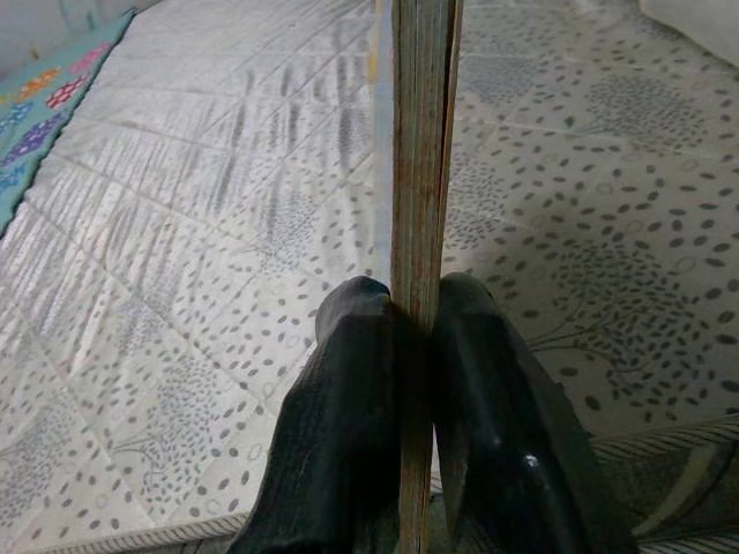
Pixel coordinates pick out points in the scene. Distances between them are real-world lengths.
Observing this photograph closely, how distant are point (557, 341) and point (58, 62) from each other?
4.936 feet

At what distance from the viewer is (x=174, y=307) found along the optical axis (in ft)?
1.407

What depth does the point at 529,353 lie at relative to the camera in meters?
0.068

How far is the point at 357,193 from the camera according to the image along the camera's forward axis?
424mm

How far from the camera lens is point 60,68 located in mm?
1220

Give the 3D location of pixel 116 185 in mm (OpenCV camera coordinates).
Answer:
(-355, -123, 657)

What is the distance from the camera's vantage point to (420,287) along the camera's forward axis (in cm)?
8.0

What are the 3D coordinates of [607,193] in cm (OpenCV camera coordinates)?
(16.3, -5.4, 31.7)

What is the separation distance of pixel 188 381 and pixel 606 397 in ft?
0.962

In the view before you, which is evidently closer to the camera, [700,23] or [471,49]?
[700,23]

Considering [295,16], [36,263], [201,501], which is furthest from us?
[295,16]

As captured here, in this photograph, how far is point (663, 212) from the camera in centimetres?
29.1

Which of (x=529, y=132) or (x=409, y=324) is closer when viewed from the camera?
(x=409, y=324)

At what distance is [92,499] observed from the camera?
0.337 metres

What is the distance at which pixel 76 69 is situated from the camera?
1152mm

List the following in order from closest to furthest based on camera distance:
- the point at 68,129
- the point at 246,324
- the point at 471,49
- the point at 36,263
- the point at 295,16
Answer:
the point at 246,324, the point at 471,49, the point at 36,263, the point at 295,16, the point at 68,129

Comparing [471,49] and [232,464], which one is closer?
[232,464]

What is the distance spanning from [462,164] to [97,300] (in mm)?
396

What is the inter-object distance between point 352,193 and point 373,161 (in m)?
0.043

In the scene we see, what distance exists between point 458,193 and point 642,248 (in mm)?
139

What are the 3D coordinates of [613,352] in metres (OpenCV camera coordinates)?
(0.133, 0.043, 0.252)

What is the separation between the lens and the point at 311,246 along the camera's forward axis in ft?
1.324

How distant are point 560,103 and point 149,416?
41.9 cm
